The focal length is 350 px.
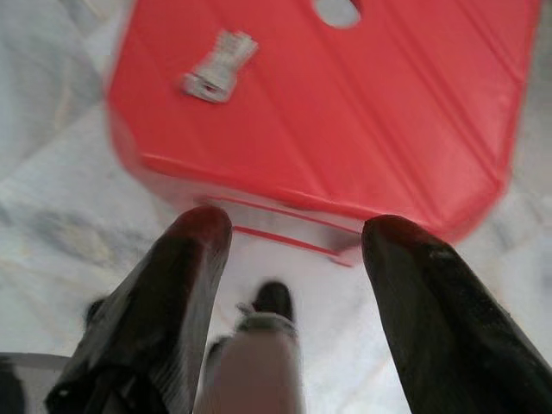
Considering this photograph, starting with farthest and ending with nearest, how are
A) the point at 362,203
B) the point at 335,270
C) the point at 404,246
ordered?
the point at 335,270, the point at 362,203, the point at 404,246

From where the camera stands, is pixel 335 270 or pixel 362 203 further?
pixel 335 270

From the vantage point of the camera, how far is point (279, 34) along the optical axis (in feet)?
0.722

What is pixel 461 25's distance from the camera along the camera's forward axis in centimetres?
22.2

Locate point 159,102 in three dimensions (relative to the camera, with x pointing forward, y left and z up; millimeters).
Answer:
(215, 73, 65)

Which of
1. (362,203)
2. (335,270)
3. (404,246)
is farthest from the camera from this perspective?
(335,270)

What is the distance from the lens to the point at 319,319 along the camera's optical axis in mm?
620

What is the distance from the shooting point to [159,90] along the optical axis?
0.216 metres

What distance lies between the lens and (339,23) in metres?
0.221

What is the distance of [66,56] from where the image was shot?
66.9cm

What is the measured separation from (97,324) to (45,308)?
706 millimetres

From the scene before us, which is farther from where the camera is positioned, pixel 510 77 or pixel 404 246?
pixel 510 77

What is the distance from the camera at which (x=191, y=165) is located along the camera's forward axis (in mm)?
211

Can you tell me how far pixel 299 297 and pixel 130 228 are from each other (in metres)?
0.335

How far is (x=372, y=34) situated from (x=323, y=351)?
542mm

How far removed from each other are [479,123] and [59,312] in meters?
0.707

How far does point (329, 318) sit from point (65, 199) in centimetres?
53.6

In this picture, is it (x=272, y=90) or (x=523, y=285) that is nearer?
(x=272, y=90)

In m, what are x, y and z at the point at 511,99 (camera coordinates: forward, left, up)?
(0.218, -0.151, 0.068)

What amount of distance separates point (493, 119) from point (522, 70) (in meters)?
0.039

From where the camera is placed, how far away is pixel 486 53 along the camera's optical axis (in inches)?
8.69

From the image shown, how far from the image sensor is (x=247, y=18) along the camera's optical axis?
22.1 cm

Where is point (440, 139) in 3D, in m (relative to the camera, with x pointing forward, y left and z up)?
(0.215, -0.103, 0.042)
